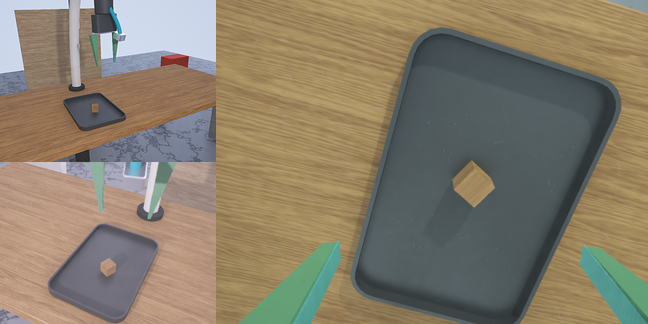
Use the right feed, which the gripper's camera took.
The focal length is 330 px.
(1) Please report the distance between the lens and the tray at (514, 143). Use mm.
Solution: 315 mm
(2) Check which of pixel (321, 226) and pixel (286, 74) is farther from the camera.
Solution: Pixel (321, 226)
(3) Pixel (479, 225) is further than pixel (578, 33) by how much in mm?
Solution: 54 mm
